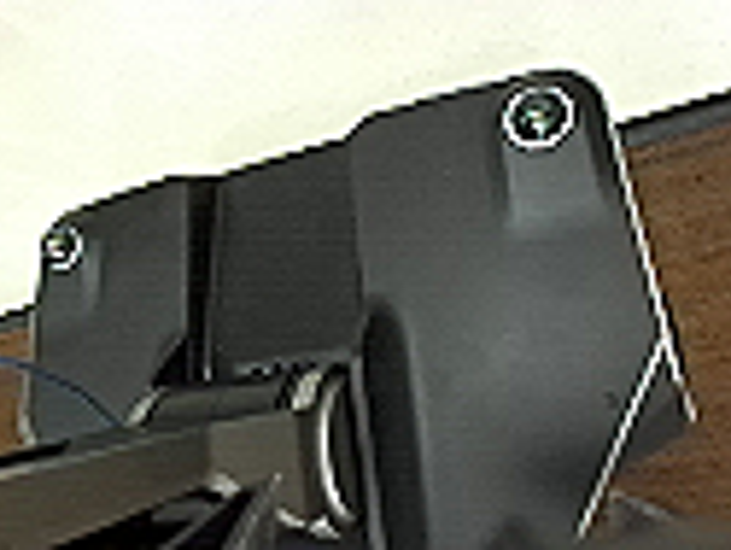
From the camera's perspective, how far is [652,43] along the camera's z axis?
2.142 ft

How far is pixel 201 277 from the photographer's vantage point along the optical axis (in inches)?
22.03

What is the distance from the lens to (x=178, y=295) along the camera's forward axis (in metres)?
0.543

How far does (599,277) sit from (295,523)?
0.278 m

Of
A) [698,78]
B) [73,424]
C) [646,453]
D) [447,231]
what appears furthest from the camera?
[698,78]

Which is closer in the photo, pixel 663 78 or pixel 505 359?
pixel 505 359

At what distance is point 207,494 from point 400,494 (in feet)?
0.546

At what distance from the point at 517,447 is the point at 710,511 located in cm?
34.0

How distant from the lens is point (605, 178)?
410mm

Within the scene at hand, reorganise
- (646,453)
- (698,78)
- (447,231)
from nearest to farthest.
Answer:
(646,453) < (447,231) < (698,78)

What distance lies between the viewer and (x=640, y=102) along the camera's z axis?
26.15 inches

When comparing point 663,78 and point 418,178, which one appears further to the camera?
point 663,78

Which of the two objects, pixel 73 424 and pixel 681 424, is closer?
pixel 681 424

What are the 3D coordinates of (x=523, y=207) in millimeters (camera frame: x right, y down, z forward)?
(128, -55, 427)

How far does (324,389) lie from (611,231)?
248mm

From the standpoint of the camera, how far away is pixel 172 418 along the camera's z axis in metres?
0.401

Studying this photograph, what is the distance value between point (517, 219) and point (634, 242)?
0.088 metres

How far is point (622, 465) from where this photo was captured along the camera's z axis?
0.378 meters

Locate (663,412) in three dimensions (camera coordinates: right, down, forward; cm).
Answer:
(23.3, 10.8, 41.0)

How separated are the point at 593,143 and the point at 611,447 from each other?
23.2 centimetres

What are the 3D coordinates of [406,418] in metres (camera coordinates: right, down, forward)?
(0.033, 0.114, 0.419)

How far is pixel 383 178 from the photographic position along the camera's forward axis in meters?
0.478

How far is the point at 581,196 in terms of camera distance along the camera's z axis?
1.356 ft
